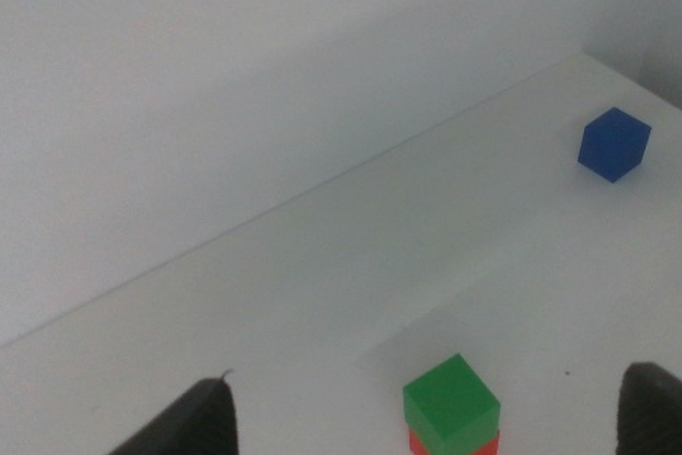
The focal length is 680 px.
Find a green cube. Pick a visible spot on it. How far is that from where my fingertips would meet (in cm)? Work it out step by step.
Where the fingertips would meet: pixel (427, 423), depth ≈ 11.9 cm
Green cube: pixel (450, 400), depth ≈ 47.6 cm
Ahead = object depth − fingertip depth = 47.6 − 11.9 = 35.7 cm
Right of the fingertips ≈ 2.9 cm
Down from the fingertips ≈ 7.6 cm
Total distance = √(ahead² + right² + down²) = √(35.7² + 2.9² + 7.6²) = 36.6 cm
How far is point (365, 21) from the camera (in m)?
0.69
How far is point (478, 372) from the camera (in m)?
0.62
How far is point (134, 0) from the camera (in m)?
0.53
